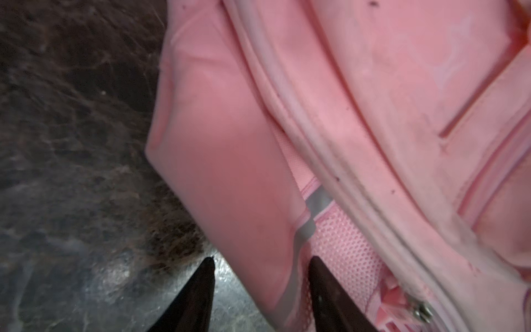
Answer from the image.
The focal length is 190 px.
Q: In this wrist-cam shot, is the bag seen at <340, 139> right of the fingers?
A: yes
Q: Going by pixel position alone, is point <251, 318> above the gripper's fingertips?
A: no
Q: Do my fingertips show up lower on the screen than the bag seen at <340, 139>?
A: yes
